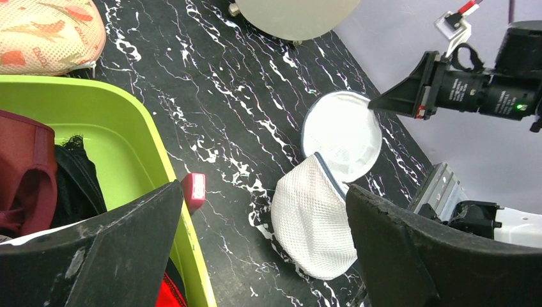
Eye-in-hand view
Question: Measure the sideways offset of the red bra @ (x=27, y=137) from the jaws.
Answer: 0.180 meters left.

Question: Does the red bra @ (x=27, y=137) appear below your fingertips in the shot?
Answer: No.

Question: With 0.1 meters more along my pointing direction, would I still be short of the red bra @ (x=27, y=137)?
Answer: No.

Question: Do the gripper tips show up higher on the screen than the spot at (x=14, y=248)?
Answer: Yes.

